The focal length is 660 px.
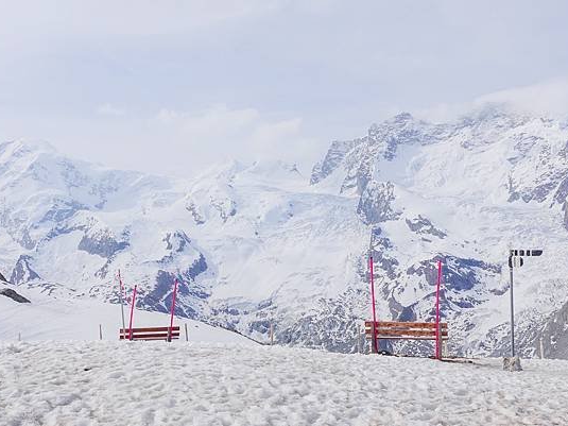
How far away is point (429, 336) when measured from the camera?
32.9 m

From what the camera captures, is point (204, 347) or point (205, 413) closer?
point (205, 413)

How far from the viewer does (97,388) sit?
16.3 metres

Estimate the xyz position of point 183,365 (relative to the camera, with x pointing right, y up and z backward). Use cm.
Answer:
(-298, -452, -1947)

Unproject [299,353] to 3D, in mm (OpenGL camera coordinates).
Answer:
(611, -5395, -25404)

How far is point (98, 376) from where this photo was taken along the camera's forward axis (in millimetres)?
17465

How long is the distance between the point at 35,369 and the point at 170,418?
18.0 feet

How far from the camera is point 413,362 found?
25635 millimetres

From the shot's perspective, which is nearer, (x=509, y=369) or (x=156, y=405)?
(x=156, y=405)

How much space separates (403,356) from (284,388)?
488 inches

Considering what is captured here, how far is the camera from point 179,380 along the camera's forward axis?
17.4m

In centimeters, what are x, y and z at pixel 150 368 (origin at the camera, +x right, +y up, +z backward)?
(-380, -440, -1867)

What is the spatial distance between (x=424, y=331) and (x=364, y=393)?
14950 millimetres

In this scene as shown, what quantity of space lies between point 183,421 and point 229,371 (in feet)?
15.9

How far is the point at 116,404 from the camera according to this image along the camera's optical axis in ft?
50.1

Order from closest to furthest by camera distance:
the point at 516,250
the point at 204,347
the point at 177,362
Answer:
the point at 177,362
the point at 204,347
the point at 516,250

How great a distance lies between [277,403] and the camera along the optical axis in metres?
16.3

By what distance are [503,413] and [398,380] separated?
4.19 metres

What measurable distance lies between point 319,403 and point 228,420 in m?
2.89

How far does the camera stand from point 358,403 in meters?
17.0

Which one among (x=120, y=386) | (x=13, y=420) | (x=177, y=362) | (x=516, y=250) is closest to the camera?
(x=13, y=420)

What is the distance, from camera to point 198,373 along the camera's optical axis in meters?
18.5
